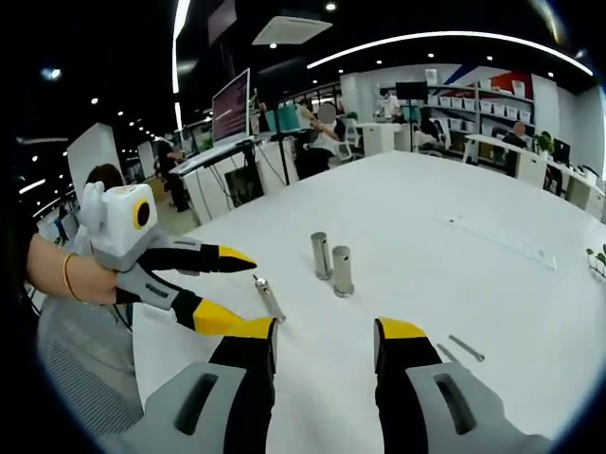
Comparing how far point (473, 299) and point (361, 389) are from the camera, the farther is point (473, 299).
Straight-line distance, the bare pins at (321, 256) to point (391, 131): 359.2 cm.
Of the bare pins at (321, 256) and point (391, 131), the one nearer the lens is the bare pins at (321, 256).
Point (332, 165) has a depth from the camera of 254.5 cm.
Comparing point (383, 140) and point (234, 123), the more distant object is point (383, 140).
